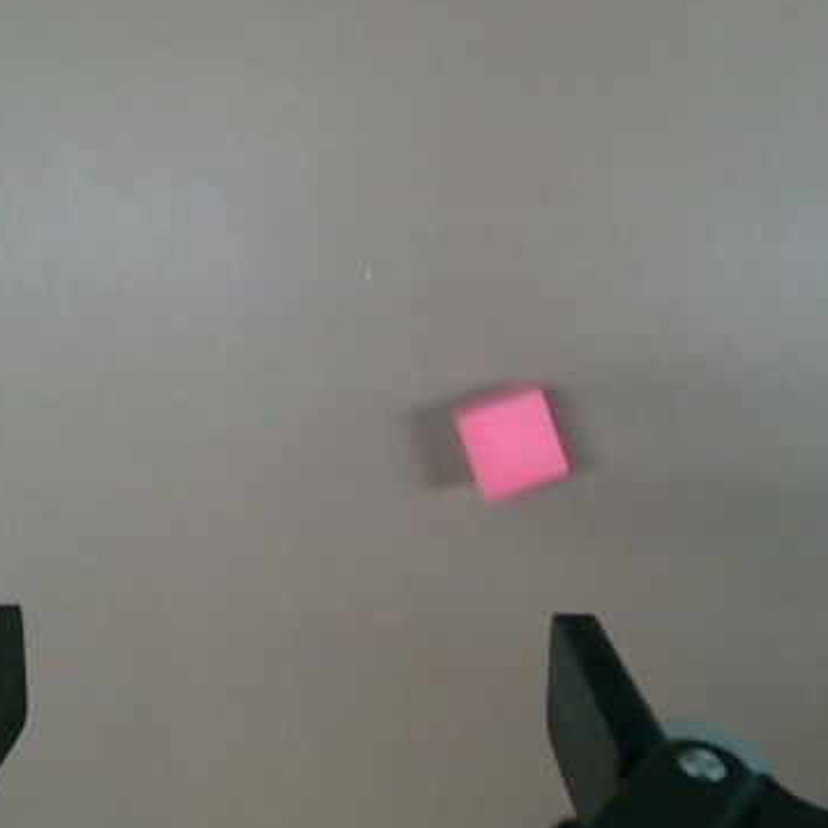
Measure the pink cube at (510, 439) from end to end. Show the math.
Real size: about 6.6 cm
Endpoints: (494, 394), (527, 487)
Size in the image = sqrt((527 - 494)^2 + (487 - 394)^2) = 99 px
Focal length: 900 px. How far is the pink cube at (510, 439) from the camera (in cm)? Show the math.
Distance from the camera = focal length * real size / size in the image = 900 * 6.6 / 99 = 60.0 cm
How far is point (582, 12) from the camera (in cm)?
64.2
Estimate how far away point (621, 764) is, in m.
0.11
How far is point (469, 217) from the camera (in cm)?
65.2
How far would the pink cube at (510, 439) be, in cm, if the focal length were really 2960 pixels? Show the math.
Distance from the camera = focal length * real size / size in the image = 2960 * 6.6 / 99 = 197.3 cm
